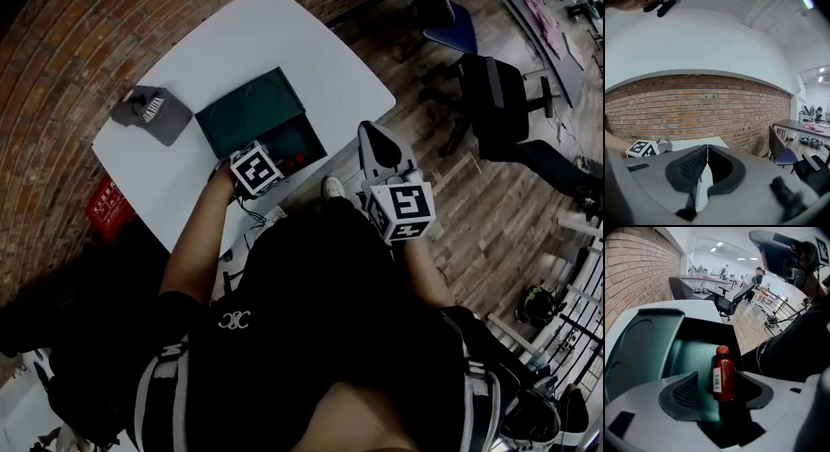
Query: Given the brick wall at (697, 105) and point (741, 84), return the one farther from the camera.
Result: point (741, 84)
Query: Estimate how far from the lens point (670, 89) is.
Result: 55.0 centimeters
Query: Is it more than 70 centimeters from the camera to point (764, 115)? Write 1 for yes and 0 for no.
Result: 1
Query: Which of point (660, 83) and point (741, 134) is at the front, depth-wise?
Result: point (660, 83)
Query: how far away is point (686, 64) from the camera in this shot
Result: 46.7 centimeters
Query: How far is the brick wall at (697, 105) located from point (670, 89)?
Result: 33.1 centimeters
Query: depth of point (762, 95)
Result: 98.4 centimeters
